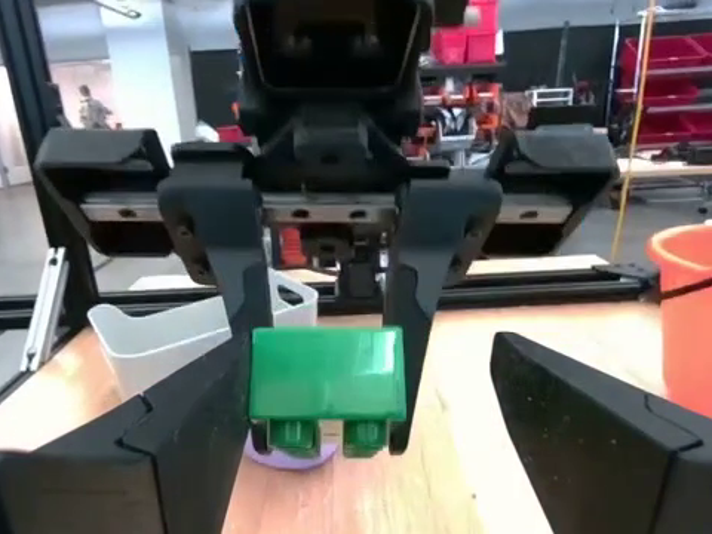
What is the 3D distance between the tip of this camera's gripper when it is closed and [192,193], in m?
0.07

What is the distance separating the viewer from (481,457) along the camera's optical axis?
359 mm

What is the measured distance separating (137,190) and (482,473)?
30.1 centimetres

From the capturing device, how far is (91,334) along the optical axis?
580 millimetres

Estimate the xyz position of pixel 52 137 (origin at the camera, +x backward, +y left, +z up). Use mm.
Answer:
(-143, 95, 40)

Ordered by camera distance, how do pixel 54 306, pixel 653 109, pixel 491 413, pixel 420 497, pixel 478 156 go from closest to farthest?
pixel 420 497 < pixel 491 413 < pixel 54 306 < pixel 478 156 < pixel 653 109

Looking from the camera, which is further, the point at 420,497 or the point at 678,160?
the point at 678,160

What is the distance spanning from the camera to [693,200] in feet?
12.90

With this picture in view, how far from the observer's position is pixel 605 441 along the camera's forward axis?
70mm

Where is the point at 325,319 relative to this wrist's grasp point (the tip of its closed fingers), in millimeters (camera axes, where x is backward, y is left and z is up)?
(-486, 43, -46)

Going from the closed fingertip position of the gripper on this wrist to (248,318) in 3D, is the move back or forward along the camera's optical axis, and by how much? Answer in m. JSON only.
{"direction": "forward", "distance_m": 0.028}

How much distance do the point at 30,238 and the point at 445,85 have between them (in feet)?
10.97

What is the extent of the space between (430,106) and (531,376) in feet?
6.84

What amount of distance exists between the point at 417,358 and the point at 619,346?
451 mm

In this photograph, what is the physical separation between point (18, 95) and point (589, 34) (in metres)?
4.75

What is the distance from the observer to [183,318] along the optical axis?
0.49 metres

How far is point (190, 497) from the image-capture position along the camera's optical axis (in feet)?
0.22

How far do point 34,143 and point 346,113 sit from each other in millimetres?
521

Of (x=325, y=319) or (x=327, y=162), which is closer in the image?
(x=327, y=162)

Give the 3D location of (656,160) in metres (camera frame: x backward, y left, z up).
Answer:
(-2.143, -1.290, 0.457)

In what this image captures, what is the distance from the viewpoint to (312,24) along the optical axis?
130 mm

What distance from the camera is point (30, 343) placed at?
0.51m

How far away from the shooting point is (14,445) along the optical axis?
1.245ft

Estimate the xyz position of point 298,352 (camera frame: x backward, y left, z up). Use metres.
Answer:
(-0.101, 0.012, -0.018)

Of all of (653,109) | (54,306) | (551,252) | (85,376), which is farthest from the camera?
(653,109)

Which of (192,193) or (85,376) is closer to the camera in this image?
(192,193)

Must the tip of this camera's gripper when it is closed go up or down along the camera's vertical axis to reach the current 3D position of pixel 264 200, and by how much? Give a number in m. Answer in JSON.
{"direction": "up", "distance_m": 0.042}
